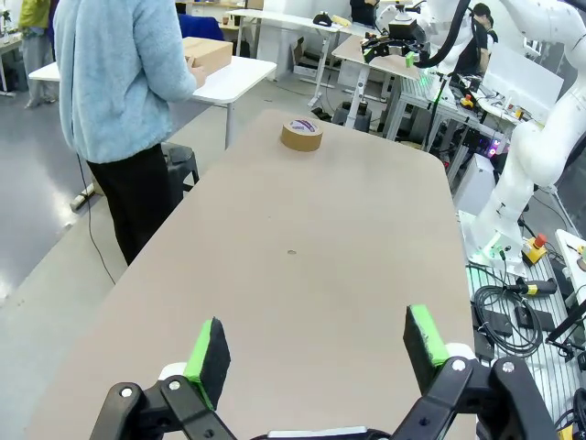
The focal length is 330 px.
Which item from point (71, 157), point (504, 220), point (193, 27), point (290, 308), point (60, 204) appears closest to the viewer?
point (290, 308)

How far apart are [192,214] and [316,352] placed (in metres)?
0.343

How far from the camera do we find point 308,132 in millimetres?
854

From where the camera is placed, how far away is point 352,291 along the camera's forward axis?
53.8 centimetres

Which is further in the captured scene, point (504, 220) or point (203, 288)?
point (504, 220)

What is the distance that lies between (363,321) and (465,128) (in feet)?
7.210

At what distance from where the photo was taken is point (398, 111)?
83.67 inches

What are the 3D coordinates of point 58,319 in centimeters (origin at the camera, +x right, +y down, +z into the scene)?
(-106.4, 43.7, 120.8)

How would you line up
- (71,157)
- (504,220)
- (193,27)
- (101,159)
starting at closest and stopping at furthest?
(101,159) < (504,220) < (71,157) < (193,27)

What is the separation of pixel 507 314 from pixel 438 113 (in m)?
1.730

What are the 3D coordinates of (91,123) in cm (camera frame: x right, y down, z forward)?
(-46.4, -23.3, 64.9)

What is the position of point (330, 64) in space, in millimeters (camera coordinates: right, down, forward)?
(497, -2025, 3881)

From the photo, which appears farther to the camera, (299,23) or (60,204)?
(299,23)

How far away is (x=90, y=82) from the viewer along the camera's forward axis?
590 millimetres

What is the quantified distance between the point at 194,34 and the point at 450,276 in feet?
10.449

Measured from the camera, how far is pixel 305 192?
723mm

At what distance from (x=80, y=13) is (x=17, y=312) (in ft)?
4.609

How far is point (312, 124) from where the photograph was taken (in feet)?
2.896

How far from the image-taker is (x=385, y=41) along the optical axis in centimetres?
63.2

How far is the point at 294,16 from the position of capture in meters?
3.096

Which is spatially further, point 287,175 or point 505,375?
point 287,175

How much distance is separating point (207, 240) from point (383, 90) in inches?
120.41

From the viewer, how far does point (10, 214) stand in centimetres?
156.1
